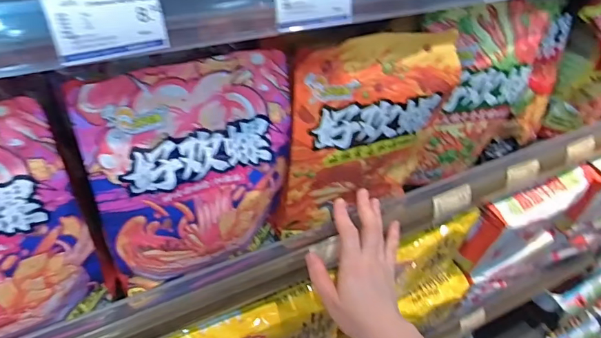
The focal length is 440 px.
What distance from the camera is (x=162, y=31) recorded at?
290 mm

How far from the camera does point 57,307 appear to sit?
1.324 ft

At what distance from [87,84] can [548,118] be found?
28.09 inches

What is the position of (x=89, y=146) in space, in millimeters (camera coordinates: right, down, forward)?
(-158, -17, 328)

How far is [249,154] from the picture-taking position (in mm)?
413

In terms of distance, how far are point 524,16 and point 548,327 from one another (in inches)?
51.48

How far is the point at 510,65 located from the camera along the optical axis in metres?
0.518

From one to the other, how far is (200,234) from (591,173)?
755 mm

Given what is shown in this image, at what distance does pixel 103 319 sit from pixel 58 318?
0.047m

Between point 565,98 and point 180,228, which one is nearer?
point 180,228

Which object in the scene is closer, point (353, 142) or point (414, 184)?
point (353, 142)

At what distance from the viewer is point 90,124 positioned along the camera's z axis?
323 mm

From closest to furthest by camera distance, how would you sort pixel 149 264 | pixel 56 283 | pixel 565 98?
pixel 56 283 < pixel 149 264 < pixel 565 98

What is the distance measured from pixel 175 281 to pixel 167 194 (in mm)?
137

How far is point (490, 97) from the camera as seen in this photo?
1.758ft

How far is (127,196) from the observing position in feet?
1.190

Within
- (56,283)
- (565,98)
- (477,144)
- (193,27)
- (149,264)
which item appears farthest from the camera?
(565,98)

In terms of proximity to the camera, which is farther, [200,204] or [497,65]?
[497,65]

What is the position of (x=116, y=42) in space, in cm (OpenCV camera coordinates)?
(-11.8, -8.1, 28.0)

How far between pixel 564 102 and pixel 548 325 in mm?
1042

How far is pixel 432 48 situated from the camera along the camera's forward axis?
0.432 meters

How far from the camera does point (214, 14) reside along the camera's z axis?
1.000 feet

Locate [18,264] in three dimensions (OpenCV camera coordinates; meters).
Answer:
(-0.227, 0.077, 0.351)
